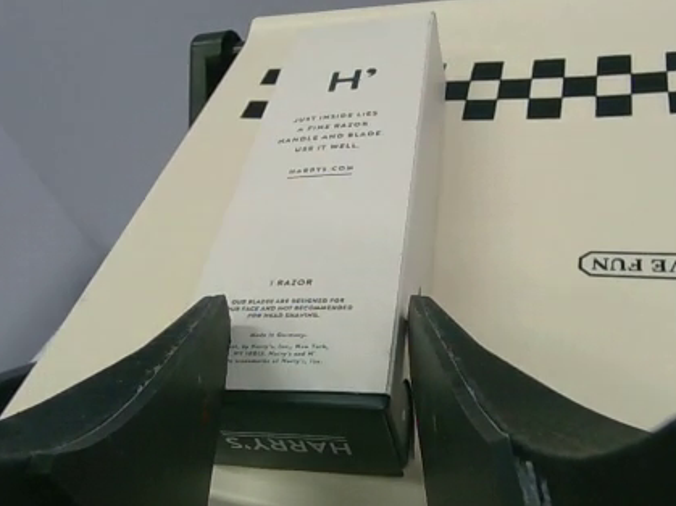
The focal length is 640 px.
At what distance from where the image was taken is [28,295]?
84.6 cm

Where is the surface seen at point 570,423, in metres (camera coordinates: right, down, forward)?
(0.028, 0.020, 0.076)

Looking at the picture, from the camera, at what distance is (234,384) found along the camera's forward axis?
0.14m

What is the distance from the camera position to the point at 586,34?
10.10 inches

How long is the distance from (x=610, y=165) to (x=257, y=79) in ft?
0.54

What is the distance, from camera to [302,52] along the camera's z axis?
0.23 meters

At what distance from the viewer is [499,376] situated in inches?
3.76

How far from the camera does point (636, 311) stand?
0.17 metres

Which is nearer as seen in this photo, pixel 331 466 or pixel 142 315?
pixel 331 466

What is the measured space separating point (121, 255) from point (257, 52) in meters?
0.13

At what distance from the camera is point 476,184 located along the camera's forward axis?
8.60 inches

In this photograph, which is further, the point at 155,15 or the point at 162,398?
the point at 155,15

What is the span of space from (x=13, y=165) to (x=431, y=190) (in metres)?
0.74

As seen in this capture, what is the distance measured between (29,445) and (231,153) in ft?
0.67

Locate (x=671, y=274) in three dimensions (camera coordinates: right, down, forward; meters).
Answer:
(0.093, 0.006, 0.175)

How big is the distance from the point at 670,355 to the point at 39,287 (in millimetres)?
853

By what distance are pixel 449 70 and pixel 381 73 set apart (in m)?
0.06

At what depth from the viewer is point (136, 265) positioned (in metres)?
0.23

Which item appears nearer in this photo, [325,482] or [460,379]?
[460,379]

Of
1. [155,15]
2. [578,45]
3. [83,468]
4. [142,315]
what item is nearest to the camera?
[83,468]

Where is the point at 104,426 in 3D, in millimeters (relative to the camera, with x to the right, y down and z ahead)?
(-28, 21, 78)

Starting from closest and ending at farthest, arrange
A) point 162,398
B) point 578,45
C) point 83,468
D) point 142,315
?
1. point 83,468
2. point 162,398
3. point 142,315
4. point 578,45

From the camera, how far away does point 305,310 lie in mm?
154
